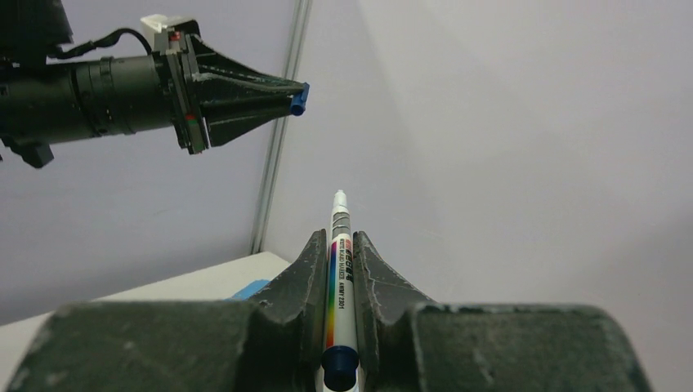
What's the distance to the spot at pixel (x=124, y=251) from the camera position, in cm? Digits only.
74.1

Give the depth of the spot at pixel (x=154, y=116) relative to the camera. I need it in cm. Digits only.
26.9

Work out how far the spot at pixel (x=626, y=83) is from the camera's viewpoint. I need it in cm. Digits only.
58.9

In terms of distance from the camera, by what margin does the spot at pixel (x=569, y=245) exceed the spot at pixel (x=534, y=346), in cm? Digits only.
62.2

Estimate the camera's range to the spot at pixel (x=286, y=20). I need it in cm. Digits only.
88.8

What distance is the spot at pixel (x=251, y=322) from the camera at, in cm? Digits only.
3.3

